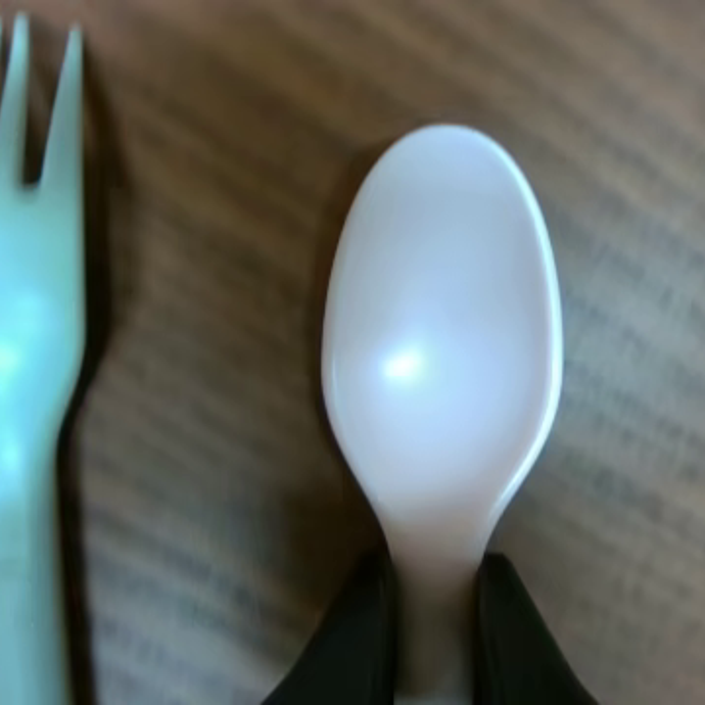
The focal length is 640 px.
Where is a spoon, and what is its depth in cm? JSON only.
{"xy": [443, 320], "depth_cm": 8.3}
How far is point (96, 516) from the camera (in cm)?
9.4
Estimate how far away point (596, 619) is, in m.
0.102
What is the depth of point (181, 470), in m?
0.094
